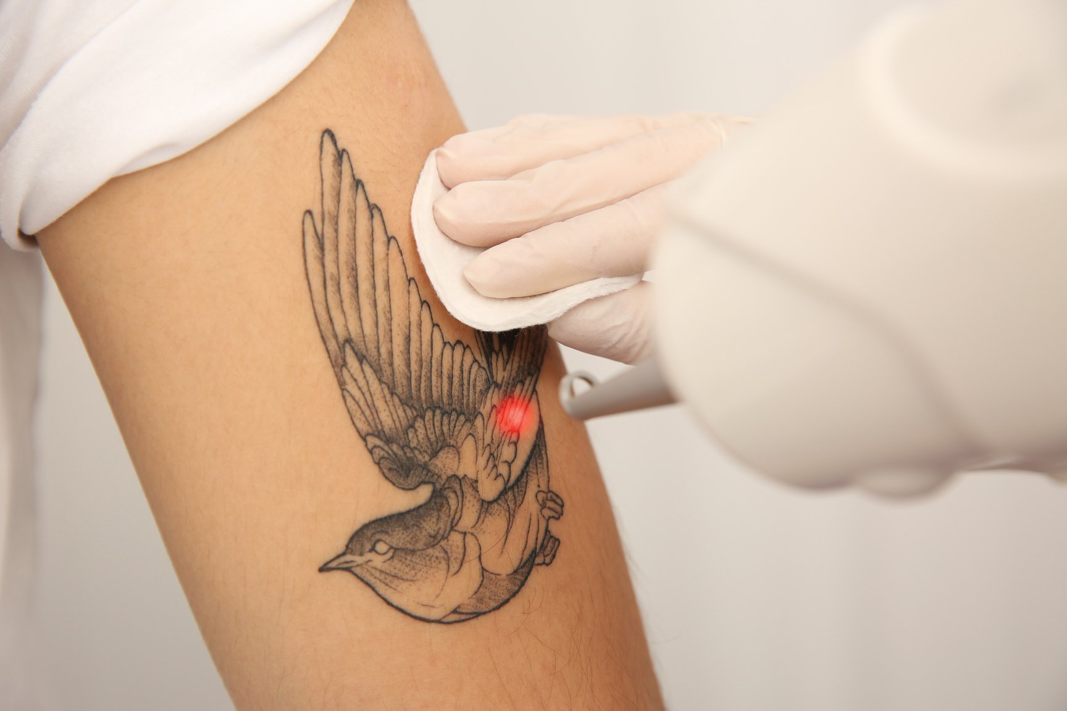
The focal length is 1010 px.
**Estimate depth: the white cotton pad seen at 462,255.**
25.8 cm.

